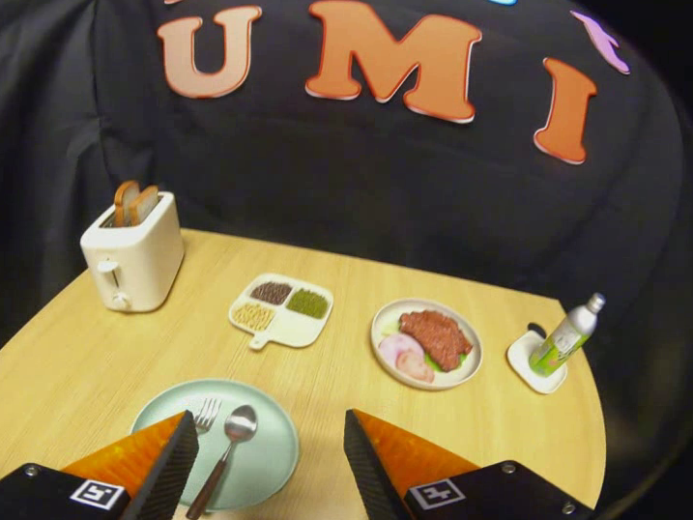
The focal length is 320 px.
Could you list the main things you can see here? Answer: There is a toaster, a divided dish, a plate of food, a spray can or bottle on a small tray, a plate with a fork and spoon, a table, and big letters on a dark cloth.
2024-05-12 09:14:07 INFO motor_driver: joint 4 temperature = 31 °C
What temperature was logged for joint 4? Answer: 31 °C
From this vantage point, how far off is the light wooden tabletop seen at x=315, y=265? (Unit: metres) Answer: 0.707 meters
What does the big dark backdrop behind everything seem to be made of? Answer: Black fabric
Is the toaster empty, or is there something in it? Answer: It isn't empty; slices of bread are sticking out of the top.
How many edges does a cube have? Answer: Twelve edges
